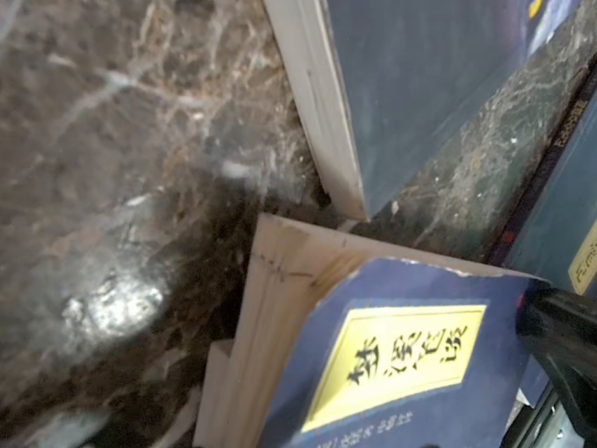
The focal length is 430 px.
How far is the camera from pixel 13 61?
69 mm

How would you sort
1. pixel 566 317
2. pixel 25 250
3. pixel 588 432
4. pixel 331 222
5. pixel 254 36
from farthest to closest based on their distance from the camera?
pixel 588 432, pixel 566 317, pixel 331 222, pixel 254 36, pixel 25 250

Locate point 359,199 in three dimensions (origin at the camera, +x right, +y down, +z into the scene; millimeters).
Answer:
(16, -6, 113)

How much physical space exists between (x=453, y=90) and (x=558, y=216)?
6.51 inches

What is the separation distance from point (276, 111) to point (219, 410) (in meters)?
0.07

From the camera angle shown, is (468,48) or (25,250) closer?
(25,250)

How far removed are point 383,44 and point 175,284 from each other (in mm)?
71

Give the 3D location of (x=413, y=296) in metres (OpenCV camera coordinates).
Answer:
(0.031, 0.018, 0.115)

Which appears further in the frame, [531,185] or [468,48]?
[531,185]

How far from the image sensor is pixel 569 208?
10.17 inches

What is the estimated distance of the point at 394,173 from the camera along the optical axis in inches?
4.64

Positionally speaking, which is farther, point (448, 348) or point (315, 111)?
point (448, 348)

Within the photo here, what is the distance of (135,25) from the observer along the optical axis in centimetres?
7.9

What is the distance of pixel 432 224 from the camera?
0.559 ft

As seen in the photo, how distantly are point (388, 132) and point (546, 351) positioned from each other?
0.472 ft

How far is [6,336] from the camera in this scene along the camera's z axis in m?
0.08

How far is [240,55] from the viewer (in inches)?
3.74

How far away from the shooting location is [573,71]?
9.37 inches

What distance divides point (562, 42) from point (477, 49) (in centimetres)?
12.2

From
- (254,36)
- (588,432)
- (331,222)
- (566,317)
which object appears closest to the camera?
(254,36)

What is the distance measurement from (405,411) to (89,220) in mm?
108

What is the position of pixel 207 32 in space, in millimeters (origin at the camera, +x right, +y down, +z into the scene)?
(-19, -37, 89)

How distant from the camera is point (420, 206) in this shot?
6.33 inches
